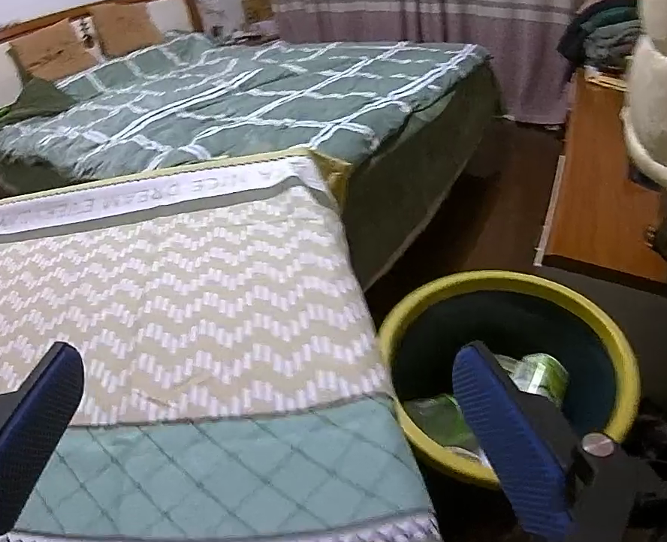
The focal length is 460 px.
Looking at the trash bin at pixel <625, 368> and the surface at <290, 423>, the camera sits closer to the surface at <290, 423>.
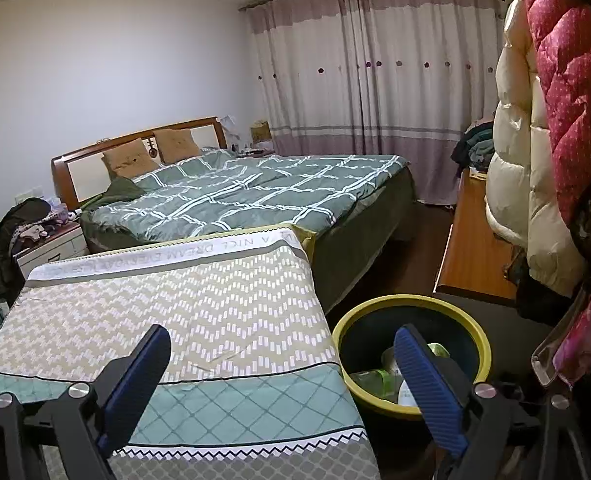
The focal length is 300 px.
Looking at the surface at <98, 231> and the wooden desk at pixel <475, 251>, the camera sits closer to the wooden desk at pixel <475, 251>.
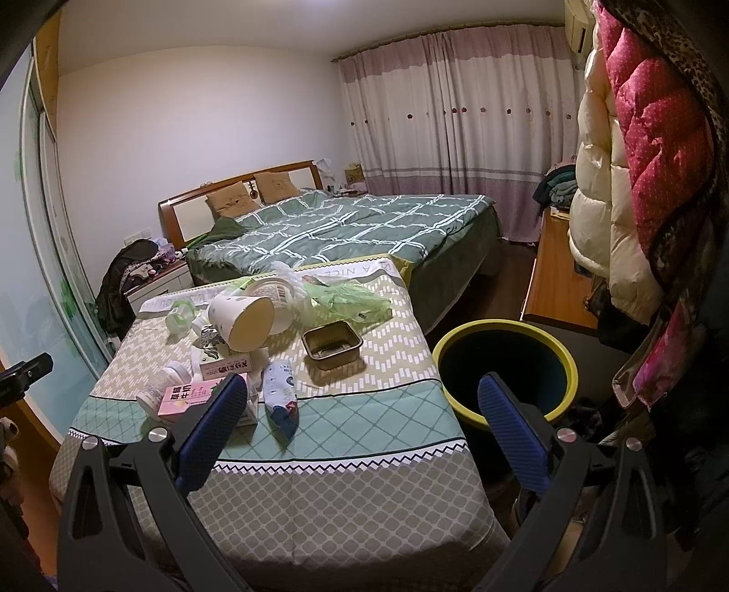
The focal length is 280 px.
Looking at the yellow-rimmed bin at pixel <506, 369> and the wooden desk at pixel <554, 278>, the camera sits closer to the yellow-rimmed bin.
